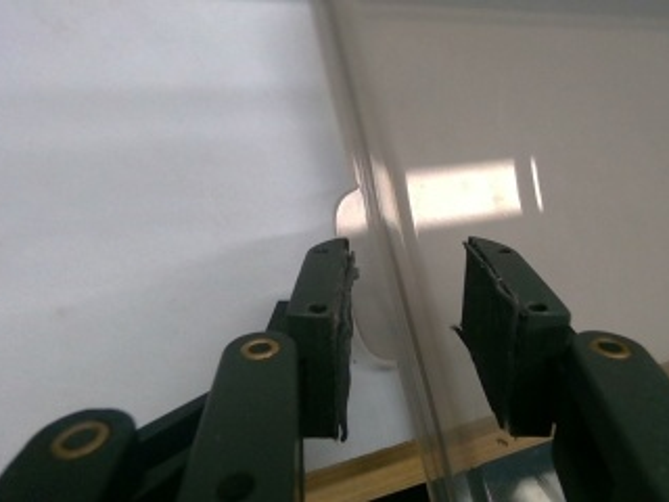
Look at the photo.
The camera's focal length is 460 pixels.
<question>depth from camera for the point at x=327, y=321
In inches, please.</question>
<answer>I'd estimate 2.8 in.</answer>
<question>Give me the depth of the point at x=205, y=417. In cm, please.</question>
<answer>The camera is 5.5 cm from the point at x=205, y=417.</answer>
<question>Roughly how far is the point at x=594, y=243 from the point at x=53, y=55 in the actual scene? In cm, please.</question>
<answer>About 18.2 cm apart.</answer>
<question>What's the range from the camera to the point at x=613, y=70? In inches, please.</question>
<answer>I'd say 7.5 in.</answer>
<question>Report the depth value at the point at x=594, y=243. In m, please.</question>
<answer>0.157 m or so.</answer>
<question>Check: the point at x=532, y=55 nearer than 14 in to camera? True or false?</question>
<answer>True</answer>
